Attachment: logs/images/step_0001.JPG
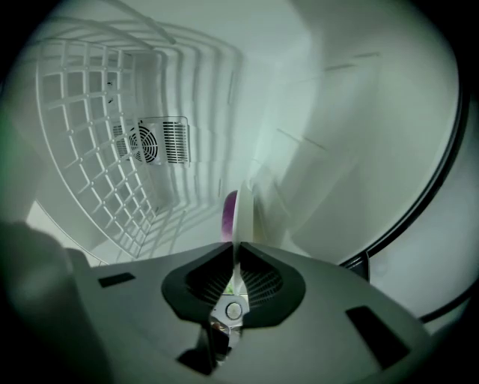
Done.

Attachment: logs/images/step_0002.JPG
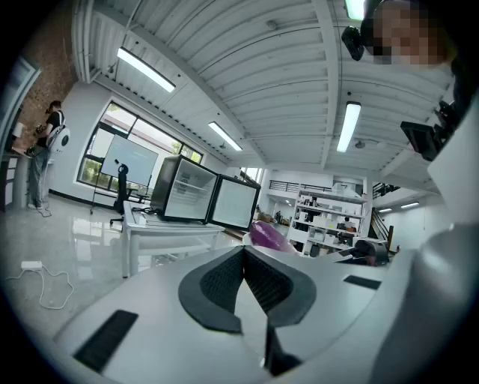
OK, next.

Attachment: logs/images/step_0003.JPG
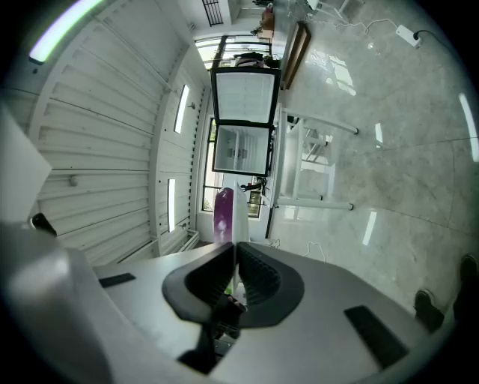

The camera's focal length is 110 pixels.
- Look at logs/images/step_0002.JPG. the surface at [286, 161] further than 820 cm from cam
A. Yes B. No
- B.
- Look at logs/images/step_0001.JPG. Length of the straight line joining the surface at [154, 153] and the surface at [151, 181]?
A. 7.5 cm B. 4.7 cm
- A.
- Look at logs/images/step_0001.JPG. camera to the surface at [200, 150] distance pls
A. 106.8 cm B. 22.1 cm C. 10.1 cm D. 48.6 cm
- B.
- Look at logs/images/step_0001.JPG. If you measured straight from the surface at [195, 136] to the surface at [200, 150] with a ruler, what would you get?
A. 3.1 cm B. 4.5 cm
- A.
